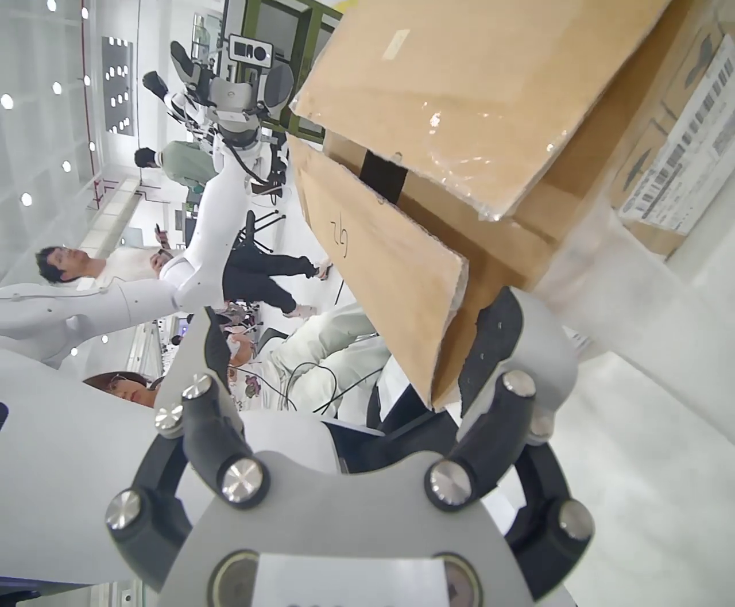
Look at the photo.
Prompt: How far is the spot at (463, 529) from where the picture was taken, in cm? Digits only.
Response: 5

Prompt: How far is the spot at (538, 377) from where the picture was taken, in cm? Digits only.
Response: 8

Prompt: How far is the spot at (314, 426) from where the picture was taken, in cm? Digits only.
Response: 50

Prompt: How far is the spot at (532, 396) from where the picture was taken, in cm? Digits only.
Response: 7

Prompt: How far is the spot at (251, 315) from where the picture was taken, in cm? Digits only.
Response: 450

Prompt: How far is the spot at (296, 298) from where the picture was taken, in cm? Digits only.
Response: 293

